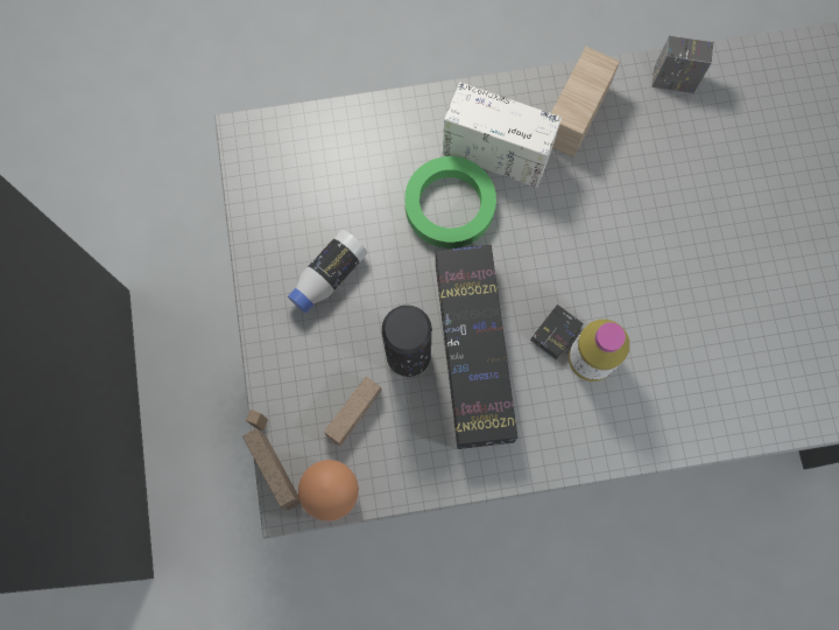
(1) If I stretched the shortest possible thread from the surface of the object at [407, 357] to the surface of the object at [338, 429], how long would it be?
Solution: 26 millimeters
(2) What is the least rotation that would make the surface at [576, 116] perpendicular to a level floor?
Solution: 90 deg
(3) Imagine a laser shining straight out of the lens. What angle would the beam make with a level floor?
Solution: 75 deg
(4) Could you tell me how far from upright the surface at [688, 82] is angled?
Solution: 0 deg
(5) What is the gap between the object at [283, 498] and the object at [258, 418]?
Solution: 7 millimeters
